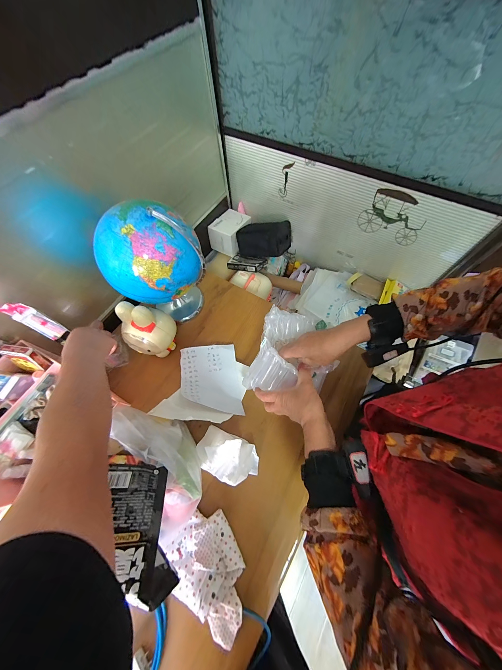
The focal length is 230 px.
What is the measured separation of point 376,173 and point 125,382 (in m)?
0.878

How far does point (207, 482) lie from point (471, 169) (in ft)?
3.034

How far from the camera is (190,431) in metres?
0.528

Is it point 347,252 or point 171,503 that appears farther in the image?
point 347,252

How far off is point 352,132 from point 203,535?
38.25 inches

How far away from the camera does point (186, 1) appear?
486 millimetres

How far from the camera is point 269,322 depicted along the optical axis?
1.627ft

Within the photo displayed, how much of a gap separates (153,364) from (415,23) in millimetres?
887

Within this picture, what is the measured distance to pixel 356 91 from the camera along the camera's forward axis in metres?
0.504

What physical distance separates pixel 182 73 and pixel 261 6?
20.8 centimetres

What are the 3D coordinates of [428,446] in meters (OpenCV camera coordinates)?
(0.180, 0.113, 0.230)

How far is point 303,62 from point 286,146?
170 mm

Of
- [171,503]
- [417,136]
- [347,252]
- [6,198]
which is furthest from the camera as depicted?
[347,252]

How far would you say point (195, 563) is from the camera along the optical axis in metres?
0.411

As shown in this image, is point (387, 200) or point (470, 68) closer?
point (470, 68)

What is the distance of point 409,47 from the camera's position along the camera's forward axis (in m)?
0.426

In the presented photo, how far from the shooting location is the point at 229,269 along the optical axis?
2.956ft

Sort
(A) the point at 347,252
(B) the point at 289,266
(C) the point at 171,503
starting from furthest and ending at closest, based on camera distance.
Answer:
(B) the point at 289,266
(A) the point at 347,252
(C) the point at 171,503

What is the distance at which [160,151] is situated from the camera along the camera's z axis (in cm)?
64.1

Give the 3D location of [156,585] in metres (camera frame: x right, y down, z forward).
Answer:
(-0.126, 0.334, 0.304)

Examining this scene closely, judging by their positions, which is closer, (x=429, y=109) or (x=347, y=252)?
(x=429, y=109)

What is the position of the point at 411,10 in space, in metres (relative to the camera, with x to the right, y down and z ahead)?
(0.275, -0.555, 0.389)

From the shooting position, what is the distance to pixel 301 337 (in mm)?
451
